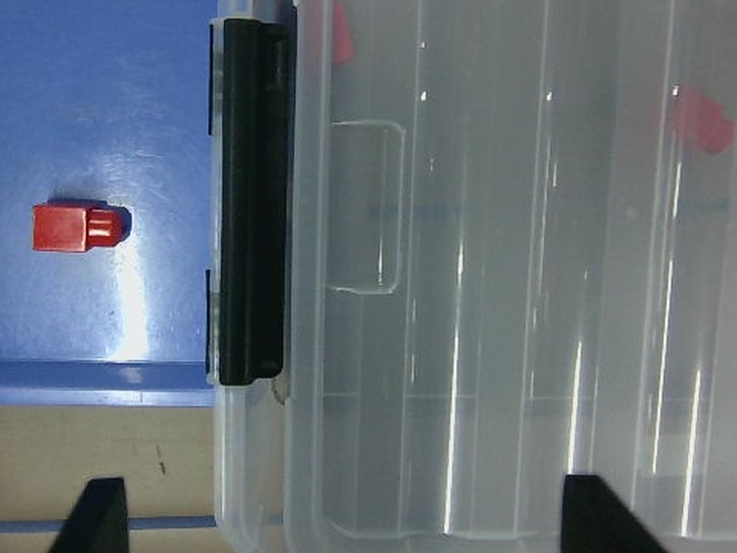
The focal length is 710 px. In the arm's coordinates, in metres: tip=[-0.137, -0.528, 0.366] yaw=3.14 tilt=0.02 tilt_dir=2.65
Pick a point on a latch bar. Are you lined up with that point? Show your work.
Latch bar: at (250, 204)
Where the gripper would land: (299, 248)
Error right in the image ~ -0.029 m
Error up in the image ~ 0.047 m
Image right, in the arm's axes = (cos(yaw), sin(yaw)) = (cos(3.14), sin(3.14)) = (-1.000, 0.002)
Image up, in the arm's axes = (-sin(yaw), cos(yaw)) = (-0.002, -1.000)
Move = error right * image right + error up * image up = -0.029 * (-1.000, 0.002) + 0.047 * (-0.002, -1.000) = (0.029, -0.047) m
Goal = tip + move = (-0.137, -0.528) + (0.029, -0.047) = (-0.108, -0.575) m
Length of the move = sqrt(0.029**2 + (-0.047)**2) = 0.055 m
Lined up (within 0.02 m)? 0.055 >= 0.02, so no
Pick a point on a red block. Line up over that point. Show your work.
Red block: at (75, 227)
Where the gripper would land: (299, 248)
Error right in the image ~ -0.155 m
Error up in the image ~ 0.022 m
Image right, in the arm's axes = (cos(yaw), sin(yaw)) = (cos(3.14), sin(3.14)) = (-1.000, 0.002)
Image up, in the arm's axes = (-sin(yaw), cos(yaw)) = (-0.002, -1.000)
Move = error right * image right + error up * image up = -0.155 * (-1.000, 0.002) + 0.022 * (-0.002, -1.000) = (0.155, -0.022) m
Goal = tip + move = (-0.137, -0.528) + (0.155, -0.022) = (0.018, -0.550) m
Length of the move = sqrt(0.155**2 + (-0.022)**2) = 0.157 m
Already lined up (within 0.02 m)? 0.157 >= 0.02, so no
